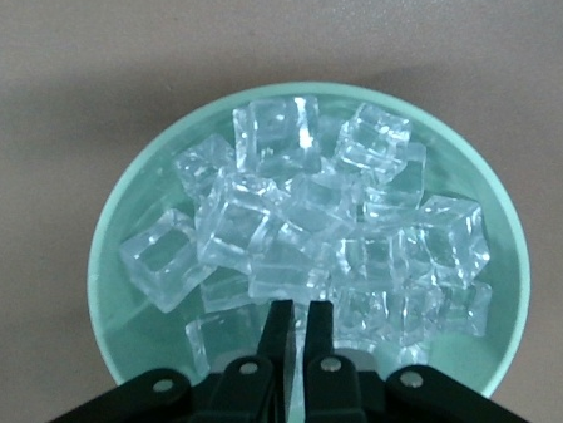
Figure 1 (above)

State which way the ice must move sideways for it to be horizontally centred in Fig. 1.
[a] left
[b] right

b

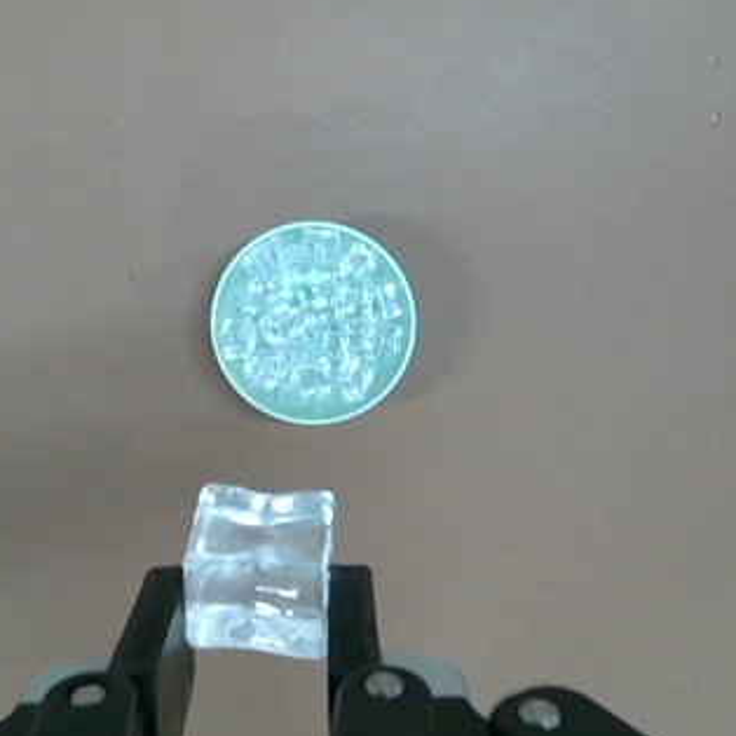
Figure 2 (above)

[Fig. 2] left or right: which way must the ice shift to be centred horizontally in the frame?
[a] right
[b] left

a

